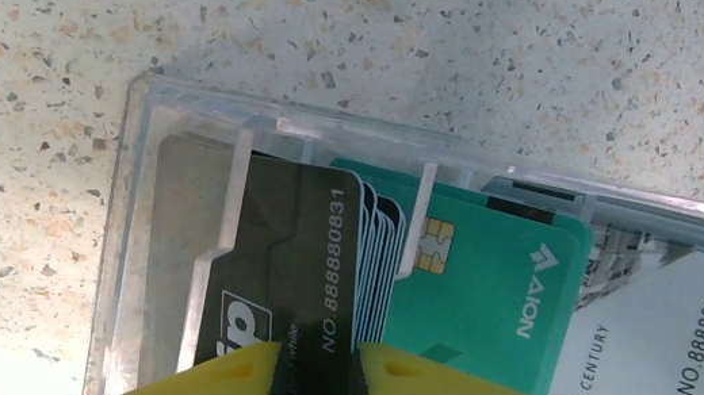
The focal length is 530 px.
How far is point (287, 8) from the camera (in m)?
0.132
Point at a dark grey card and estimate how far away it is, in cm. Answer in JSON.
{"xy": [282, 249], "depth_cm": 8.6}
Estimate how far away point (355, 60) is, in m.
0.140
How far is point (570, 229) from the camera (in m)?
0.099
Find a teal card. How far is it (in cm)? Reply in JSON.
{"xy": [497, 290], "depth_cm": 10.5}
